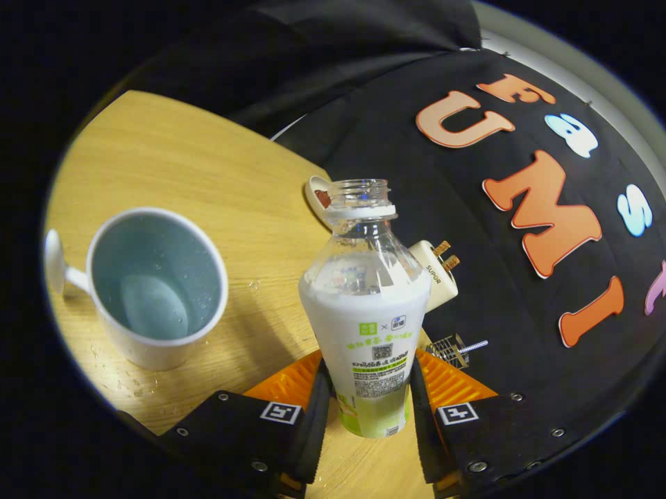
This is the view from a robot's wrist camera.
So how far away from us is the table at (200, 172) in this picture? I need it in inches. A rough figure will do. I'd estimate 12 in.
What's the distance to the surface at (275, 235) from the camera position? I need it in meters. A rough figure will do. Estimated at 0.35 m.
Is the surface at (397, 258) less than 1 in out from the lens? No.
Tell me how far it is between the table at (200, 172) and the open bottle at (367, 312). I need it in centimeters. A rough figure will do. It's about 36 cm.
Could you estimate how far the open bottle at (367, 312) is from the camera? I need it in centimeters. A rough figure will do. Depth: 7 cm.
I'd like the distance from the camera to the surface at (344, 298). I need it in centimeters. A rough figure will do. It's roughly 8 cm from the lens.
